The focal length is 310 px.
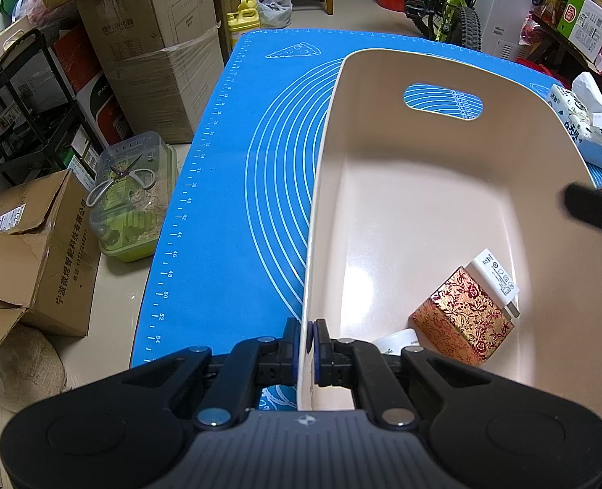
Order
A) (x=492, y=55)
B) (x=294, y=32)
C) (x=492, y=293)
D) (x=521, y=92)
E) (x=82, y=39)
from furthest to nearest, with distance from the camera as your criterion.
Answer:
(x=492, y=55) > (x=82, y=39) > (x=294, y=32) > (x=521, y=92) > (x=492, y=293)

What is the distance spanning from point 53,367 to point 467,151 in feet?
3.083

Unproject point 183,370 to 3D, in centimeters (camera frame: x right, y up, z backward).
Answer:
(-3.2, -3.4, -7.5)

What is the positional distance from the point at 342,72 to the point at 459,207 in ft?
0.565

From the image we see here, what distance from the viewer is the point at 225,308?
241 millimetres

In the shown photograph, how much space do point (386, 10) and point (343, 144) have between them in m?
2.024

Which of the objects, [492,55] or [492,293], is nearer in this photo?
[492,293]

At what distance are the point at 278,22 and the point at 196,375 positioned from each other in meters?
1.764

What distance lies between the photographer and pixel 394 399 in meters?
0.063

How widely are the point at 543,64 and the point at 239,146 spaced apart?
1338 millimetres

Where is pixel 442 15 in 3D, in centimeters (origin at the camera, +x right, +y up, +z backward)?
(42.4, 70.1, -69.1)

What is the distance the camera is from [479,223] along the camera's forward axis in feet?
0.890

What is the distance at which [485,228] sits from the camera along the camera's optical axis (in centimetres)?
26.8

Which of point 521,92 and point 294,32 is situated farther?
point 294,32

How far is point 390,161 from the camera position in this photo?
0.998ft

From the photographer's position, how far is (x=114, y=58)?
0.659m

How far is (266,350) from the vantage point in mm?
98

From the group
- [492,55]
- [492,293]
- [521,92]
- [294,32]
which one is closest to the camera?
[492,293]

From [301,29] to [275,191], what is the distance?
1.275 feet

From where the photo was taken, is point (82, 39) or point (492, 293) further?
point (82, 39)

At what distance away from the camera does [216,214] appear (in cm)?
28.3

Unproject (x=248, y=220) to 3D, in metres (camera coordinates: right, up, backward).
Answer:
(-0.047, 0.021, -0.279)

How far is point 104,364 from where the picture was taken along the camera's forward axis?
62.6cm
